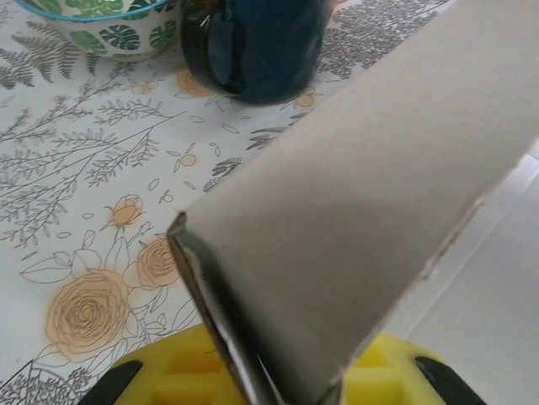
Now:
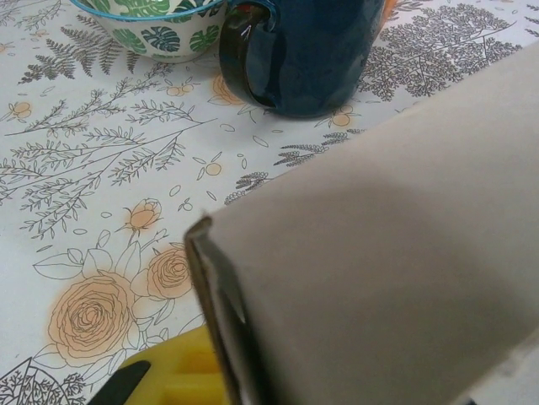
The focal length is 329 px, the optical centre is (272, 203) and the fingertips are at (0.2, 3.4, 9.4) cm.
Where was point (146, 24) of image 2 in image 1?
[104, 23]
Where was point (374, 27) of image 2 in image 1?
[325, 10]
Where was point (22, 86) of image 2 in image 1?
out of view
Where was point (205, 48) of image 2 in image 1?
[166, 44]
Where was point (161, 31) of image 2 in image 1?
[119, 30]
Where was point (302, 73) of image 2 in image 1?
[263, 60]
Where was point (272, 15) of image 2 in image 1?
[228, 4]
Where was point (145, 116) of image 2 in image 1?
[113, 117]
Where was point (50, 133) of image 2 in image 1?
[18, 143]
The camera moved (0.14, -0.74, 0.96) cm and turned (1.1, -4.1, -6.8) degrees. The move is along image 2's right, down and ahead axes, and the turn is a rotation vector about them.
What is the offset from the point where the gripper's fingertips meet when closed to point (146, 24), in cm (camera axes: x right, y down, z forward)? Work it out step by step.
In image 1: (104, 23)
Lens distortion: small
Corrected for the turn = (104, 23) rotated by (-1.1, 4.1, 6.8) degrees = (155, 20)
Shift in x = 155 - 146 = 9 px, too small to triangulate
Depth: about 18.9 cm
Right of the camera = (x - centre x) * depth / focal length = (146 - 272) * 18.9 / 329 = -7.2 cm
Down from the camera = (y - centre y) * depth / focal length = (24 - 203) * 18.9 / 329 = -10.3 cm
Offset = (right, down, depth) - fingertips = (-7.2, -10.3, 18.9) - (0.2, 3.4, 9.4) = (-7.4, -13.7, 9.5) cm
Would closing now pinch that exact spot? no
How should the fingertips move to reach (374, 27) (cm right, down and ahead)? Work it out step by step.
In image 1: (325, 10)
Lens distortion: small
Corrected for the turn = (325, 10) rotated by (-1.1, 4.1, 6.8) degrees = (371, 24)
Shift in x = 371 - 374 = -3 px, too small to triangulate
Depth: about 17.8 cm
Right of the camera = (x - centre x) * depth / focal length = (374 - 272) * 17.8 / 329 = 5.5 cm
Down from the camera = (y - centre y) * depth / focal length = (27 - 203) * 17.8 / 329 = -9.5 cm
Offset = (right, down, depth) - fingertips = (5.5, -9.5, 17.8) - (0.2, 3.4, 9.4) = (5.3, -12.9, 8.4) cm
Would closing now pinch that exact spot? no
